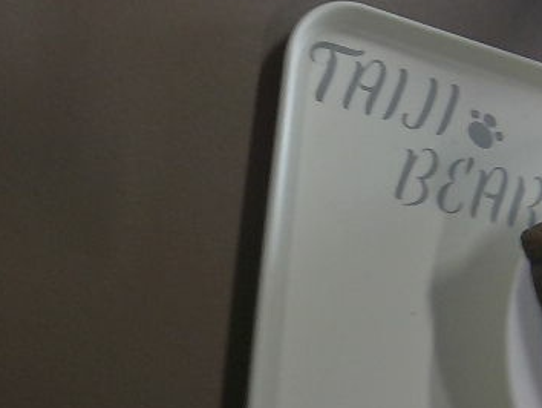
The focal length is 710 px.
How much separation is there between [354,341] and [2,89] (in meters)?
0.178

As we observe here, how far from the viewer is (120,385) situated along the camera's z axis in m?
0.269

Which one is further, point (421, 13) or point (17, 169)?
point (421, 13)

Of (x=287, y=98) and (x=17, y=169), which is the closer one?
(x=17, y=169)

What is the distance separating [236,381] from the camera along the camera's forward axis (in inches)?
11.20

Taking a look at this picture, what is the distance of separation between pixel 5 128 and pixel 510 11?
0.856ft

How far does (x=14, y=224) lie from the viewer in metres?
0.267

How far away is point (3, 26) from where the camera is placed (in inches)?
11.01

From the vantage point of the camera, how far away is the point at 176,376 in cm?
27.7

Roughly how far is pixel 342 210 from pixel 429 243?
4.5 centimetres

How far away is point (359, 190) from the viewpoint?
323 mm

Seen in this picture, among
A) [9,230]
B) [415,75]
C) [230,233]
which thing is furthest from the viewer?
[415,75]

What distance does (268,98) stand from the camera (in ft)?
1.034

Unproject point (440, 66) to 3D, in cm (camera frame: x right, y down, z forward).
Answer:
(8.3, -6.8, 35.2)

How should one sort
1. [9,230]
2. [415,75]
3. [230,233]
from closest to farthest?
[9,230] < [230,233] < [415,75]

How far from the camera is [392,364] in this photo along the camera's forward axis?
0.311 m

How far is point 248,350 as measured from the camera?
28.9 centimetres

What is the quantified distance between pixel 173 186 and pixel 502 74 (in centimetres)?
18.2

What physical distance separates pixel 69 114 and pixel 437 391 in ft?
0.640

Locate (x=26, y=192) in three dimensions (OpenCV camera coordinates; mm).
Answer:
(-94, -4, 271)

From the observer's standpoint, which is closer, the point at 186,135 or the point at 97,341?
the point at 97,341

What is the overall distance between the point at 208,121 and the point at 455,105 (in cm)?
12.7

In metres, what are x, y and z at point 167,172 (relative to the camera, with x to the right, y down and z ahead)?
(-0.043, -0.013, 0.292)
